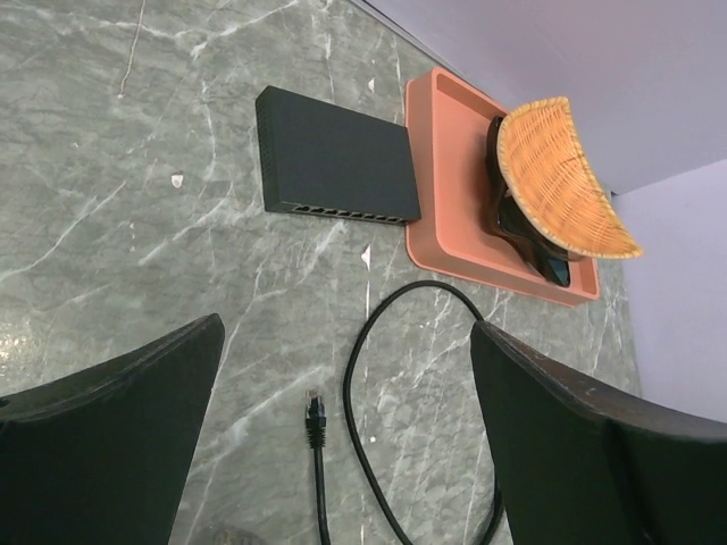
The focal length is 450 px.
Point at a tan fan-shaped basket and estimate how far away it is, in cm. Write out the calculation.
Position in the image: (557, 190)
Edges: (520, 107), (594, 257)
Apparent size = √((594 - 520)² + (257 - 107)²) = 167 px
True size ≈ 19.8 cm
Depth = focal length · true size / apparent size = 450 · 19.8 / 167 = 53.4 cm
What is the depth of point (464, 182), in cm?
51.7
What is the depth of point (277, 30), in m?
0.41
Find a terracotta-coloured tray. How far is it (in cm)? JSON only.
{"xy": [450, 114], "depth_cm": 53.0}
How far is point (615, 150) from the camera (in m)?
0.75
